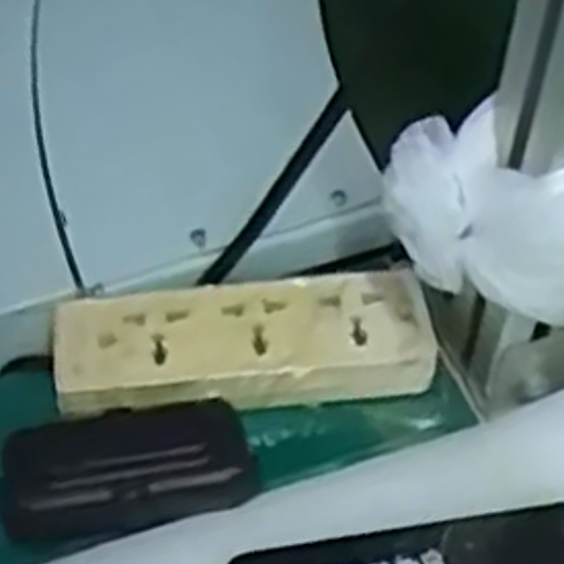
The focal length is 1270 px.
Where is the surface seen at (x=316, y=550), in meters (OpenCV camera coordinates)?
(0.014, 0.110, 0.523)

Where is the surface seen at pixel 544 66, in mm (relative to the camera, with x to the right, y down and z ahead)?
(88, -73, 437)

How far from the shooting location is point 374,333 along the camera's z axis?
57.6 centimetres

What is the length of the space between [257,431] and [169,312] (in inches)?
2.67

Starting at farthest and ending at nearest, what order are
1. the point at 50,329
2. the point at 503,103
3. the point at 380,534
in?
the point at 50,329, the point at 380,534, the point at 503,103

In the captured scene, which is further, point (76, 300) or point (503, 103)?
point (76, 300)

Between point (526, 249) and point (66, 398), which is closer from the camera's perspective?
point (526, 249)

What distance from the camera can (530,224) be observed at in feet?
1.56

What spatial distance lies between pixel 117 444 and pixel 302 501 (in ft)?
0.27

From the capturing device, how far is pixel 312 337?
57.0cm

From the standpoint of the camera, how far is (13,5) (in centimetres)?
77.3

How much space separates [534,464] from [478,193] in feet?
0.42

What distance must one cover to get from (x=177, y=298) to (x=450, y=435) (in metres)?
0.14

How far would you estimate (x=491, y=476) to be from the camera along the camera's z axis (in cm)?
54.3

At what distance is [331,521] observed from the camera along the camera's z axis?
536 millimetres

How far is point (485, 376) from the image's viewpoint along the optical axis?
573 mm

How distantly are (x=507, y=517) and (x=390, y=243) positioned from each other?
0.538ft

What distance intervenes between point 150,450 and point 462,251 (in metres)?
0.15

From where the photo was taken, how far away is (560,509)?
533 millimetres

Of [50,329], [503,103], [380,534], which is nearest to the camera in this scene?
[503,103]

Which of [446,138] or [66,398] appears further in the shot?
[66,398]

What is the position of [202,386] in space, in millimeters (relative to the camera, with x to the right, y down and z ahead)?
(-35, 46, 563)

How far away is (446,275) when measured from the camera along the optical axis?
0.50m
